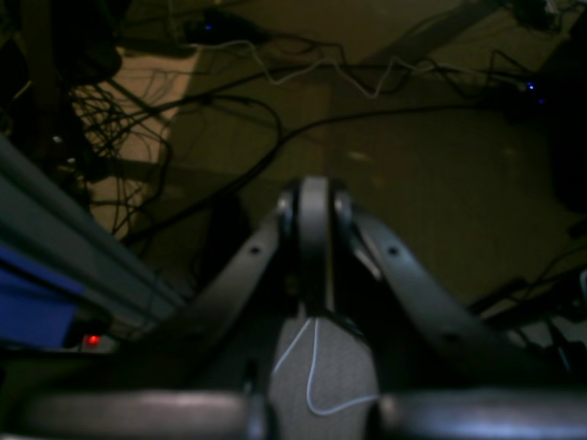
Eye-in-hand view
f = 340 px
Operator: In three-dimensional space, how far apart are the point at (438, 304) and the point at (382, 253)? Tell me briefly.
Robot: Measured point to point, the point at (438, 304) and the point at (382, 253) are 19 millimetres apart.
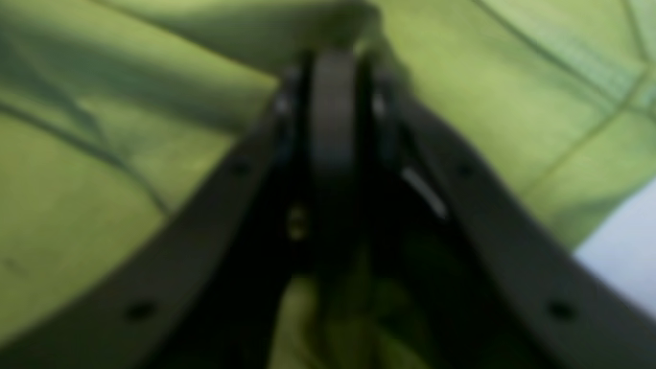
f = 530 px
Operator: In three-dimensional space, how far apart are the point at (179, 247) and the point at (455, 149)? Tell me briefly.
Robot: Measured point to point, the point at (179, 247) and the point at (455, 149) are 46 millimetres apart.
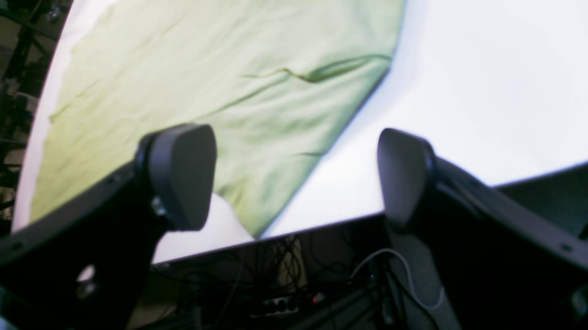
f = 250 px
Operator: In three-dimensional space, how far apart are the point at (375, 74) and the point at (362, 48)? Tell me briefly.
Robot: Measured point to point, the point at (375, 74) and the point at (362, 48) are 22 millimetres apart.
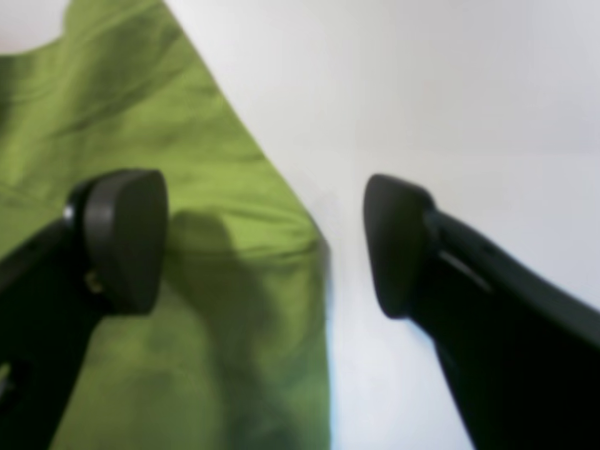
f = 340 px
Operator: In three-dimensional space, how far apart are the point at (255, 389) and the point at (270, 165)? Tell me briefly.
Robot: Measured point to point, the point at (255, 389) and the point at (270, 165) are 94 millimetres apart.
